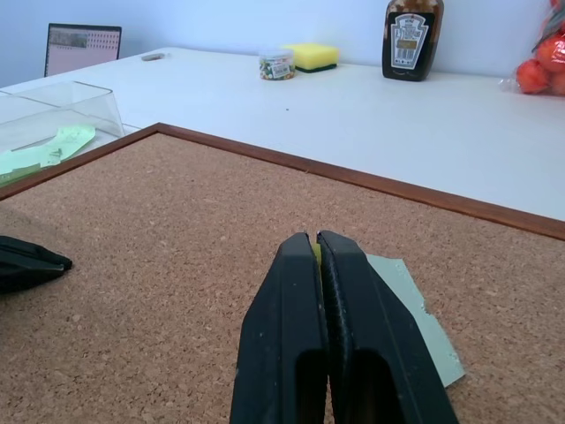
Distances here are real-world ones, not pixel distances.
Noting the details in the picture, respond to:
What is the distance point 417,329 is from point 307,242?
33mm

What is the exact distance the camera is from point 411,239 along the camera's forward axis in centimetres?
19.7

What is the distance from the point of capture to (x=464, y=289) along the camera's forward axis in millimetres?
165

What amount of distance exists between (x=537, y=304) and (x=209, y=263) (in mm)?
158

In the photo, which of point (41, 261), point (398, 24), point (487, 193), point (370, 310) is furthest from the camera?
point (398, 24)

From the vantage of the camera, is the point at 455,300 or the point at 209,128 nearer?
the point at 455,300

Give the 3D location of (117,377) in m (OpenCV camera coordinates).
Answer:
(-0.063, 0.065, 0.136)

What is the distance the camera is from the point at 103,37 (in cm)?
85.8

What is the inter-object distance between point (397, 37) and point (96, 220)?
18.79 inches

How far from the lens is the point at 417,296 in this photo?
0.16 m

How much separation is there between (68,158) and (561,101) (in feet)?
1.83

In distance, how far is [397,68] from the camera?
0.52 meters

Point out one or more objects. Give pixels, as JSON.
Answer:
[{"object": "yellow pin", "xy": [317, 252]}, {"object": "note", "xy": [415, 309]}]

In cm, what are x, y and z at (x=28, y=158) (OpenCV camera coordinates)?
(-24.3, -5.2, 33.5)

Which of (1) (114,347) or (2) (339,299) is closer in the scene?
(2) (339,299)

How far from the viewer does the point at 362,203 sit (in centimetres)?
23.0

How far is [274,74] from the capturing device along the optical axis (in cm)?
54.4

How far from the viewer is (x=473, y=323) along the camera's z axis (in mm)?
149
